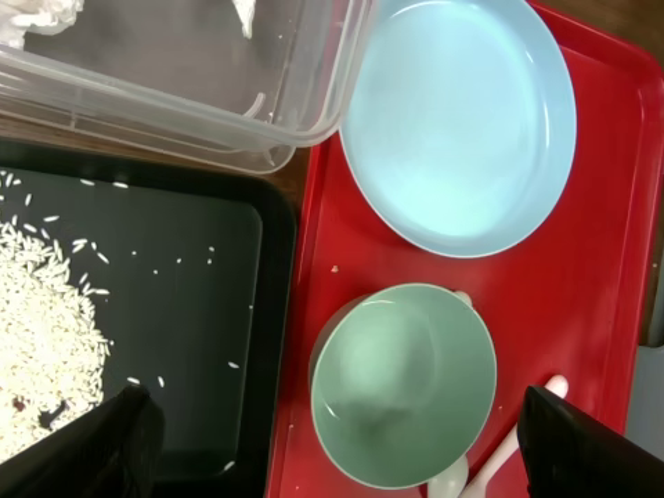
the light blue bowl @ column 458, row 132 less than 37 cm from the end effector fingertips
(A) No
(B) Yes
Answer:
B
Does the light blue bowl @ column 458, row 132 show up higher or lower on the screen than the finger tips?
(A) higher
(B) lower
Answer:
A
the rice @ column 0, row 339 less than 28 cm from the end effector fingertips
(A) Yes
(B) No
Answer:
A
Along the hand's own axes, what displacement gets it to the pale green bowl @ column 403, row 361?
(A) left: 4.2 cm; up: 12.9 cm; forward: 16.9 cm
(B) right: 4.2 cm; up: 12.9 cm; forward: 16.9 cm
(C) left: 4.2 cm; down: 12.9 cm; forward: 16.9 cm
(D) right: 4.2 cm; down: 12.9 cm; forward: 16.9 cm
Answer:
D
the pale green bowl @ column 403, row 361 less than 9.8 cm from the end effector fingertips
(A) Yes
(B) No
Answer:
B
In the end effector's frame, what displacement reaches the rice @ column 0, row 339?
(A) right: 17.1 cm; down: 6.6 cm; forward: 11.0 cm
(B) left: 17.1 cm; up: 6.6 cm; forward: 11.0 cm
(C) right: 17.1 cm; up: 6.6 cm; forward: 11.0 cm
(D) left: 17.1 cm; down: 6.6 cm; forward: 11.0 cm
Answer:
D
